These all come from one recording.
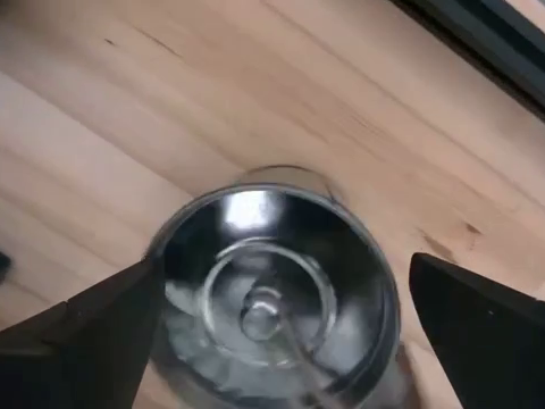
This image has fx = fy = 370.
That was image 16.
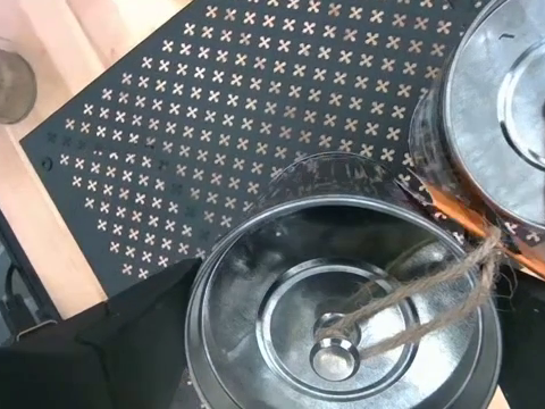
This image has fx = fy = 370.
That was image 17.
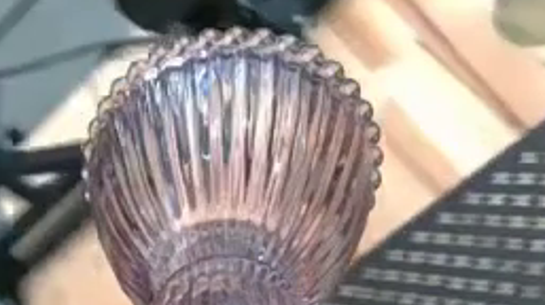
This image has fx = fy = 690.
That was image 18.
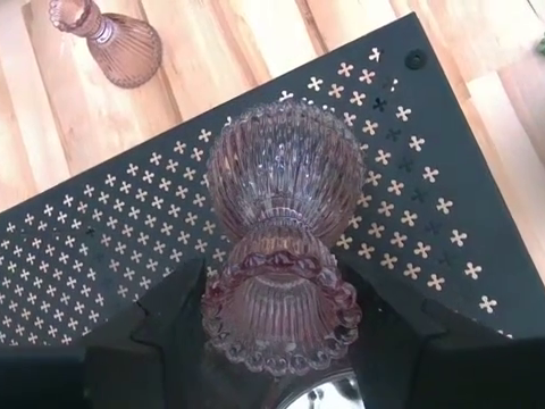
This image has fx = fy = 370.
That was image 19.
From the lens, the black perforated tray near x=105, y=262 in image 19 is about 21.1 centimeters away.
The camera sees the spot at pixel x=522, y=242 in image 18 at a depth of 35.5 centimeters.
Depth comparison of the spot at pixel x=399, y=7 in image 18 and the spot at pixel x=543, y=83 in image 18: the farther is the spot at pixel x=399, y=7 in image 18.
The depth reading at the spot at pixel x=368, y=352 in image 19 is 8.4 centimeters.
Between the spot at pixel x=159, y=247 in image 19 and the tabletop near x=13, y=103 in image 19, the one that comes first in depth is the spot at pixel x=159, y=247 in image 19.
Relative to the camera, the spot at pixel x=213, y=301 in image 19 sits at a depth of 9.1 centimeters.
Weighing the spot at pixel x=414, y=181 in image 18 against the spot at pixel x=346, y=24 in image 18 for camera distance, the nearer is the spot at pixel x=414, y=181 in image 18.
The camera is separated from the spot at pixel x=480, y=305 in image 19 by 17.6 centimeters.
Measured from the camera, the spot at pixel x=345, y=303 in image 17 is 8.6 centimeters away.
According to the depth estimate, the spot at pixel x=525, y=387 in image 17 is 7.4 centimeters from the camera.
